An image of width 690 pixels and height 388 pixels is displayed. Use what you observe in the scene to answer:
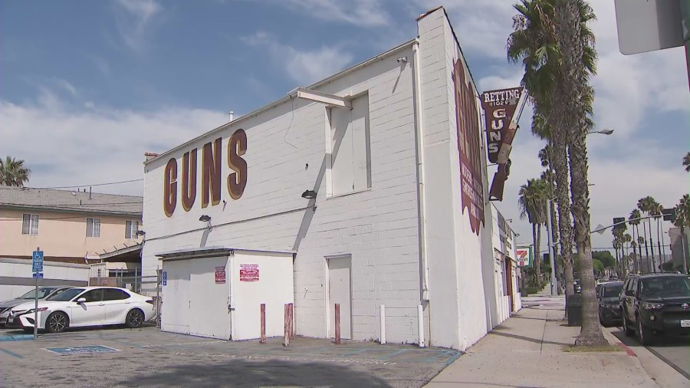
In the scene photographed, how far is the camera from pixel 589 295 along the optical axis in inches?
562

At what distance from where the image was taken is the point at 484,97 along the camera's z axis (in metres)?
18.3

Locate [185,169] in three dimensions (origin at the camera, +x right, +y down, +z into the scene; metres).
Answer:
(-6.69, -1.02, 23.83)

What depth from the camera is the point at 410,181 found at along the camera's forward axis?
48.1 feet

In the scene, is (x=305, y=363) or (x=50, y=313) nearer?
(x=305, y=363)

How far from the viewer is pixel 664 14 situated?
3414mm

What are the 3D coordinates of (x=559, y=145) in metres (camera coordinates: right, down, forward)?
(8.51, -1.93, 22.52)

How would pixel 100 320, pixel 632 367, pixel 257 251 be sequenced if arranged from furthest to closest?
1. pixel 100 320
2. pixel 257 251
3. pixel 632 367

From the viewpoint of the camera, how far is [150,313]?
20.8 metres

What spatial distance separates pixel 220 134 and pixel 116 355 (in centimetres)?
1088

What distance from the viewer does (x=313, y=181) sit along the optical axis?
17.4 meters

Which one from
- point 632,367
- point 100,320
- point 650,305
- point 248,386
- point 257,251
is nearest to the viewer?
point 248,386

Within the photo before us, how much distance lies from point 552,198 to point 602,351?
33.8 metres

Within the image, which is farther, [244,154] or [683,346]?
[244,154]

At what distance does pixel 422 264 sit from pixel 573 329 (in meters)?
8.12

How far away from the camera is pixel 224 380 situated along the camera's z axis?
931 cm

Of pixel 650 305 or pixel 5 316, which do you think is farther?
pixel 5 316

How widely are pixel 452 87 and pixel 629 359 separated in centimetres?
770

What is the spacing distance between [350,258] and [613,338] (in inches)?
322

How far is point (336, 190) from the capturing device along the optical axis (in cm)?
1686

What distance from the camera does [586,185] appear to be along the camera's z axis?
15047 mm

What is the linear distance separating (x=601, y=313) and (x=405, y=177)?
438 inches

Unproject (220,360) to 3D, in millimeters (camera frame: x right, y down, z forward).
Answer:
(-2601, 3482, 11836)
